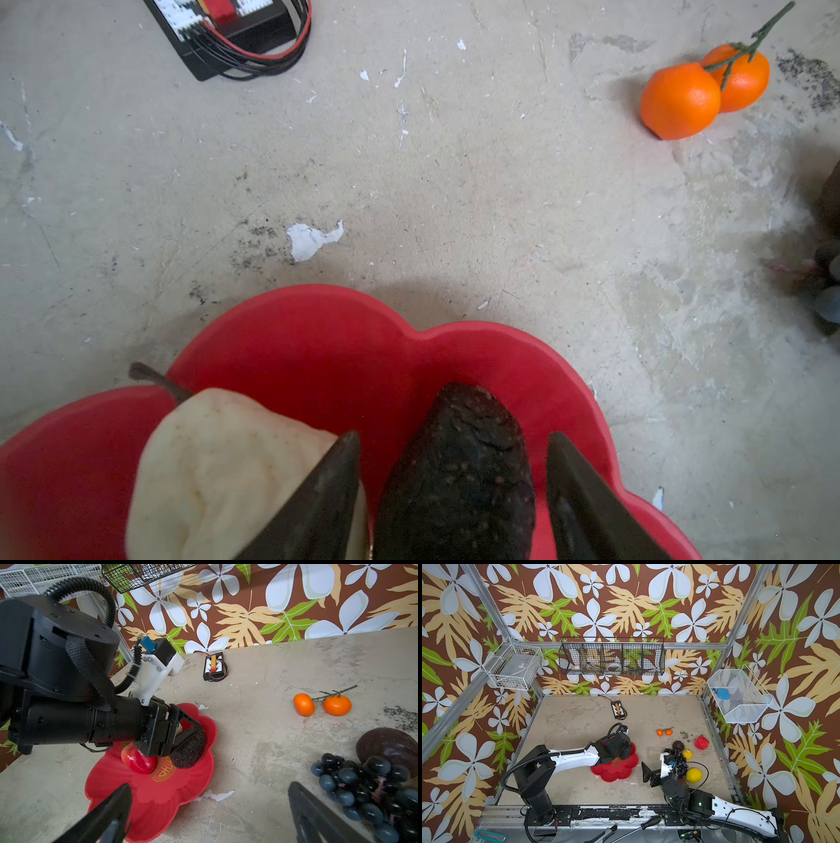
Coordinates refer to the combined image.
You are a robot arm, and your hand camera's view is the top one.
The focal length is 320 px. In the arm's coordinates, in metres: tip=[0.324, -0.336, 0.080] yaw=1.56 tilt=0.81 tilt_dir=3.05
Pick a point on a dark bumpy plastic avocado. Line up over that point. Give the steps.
Dark bumpy plastic avocado: pixel (463, 475)
Spot straight below the gripper: (446, 448)
Gap right in the image ≈ 0.005 m
Gap up in the image ≈ -0.007 m
Image right, in the arm's axes = (cos(yaw), sin(yaw)) = (cos(1.56), sin(1.56)) = (0.011, 1.000)
Image up, in the arm's axes = (-sin(yaw), cos(yaw)) = (-1.000, 0.011)
Move = gap right × image right + gap up × image up = 0.005 × (0.011, 1.000) + (-0.007) × (-1.000, 0.011) = (0.007, 0.005) m
Goal = tip + move = (0.324, -0.336) + (0.007, 0.005) = (0.331, -0.331) m
Distance to move = √(0.007² + 0.005²) = 0.009 m
Lined up before moving (within 0.02 m)? 0.009 < 0.02, so yes
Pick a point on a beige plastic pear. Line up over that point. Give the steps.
Beige plastic pear: pixel (220, 463)
Spot straight below the gripper: (446, 448)
Gap right in the image ≈ -0.065 m
Gap up in the image ≈ -0.001 m
Image right, in the arm's axes = (cos(yaw), sin(yaw)) = (cos(1.56), sin(1.56)) = (0.011, 1.000)
Image up, in the arm's axes = (-sin(yaw), cos(yaw)) = (-1.000, 0.011)
Move = gap right × image right + gap up × image up = -0.065 × (0.011, 1.000) + (-0.001) × (-1.000, 0.011) = (0.000, -0.065) m
Goal = tip + move = (0.324, -0.336) + (0.000, -0.065) = (0.324, -0.401) m
Distance to move = √(0.000² + (-0.065)²) = 0.065 m
Lined up before moving (within 0.02 m)? 0.065 ≥ 0.02, so no
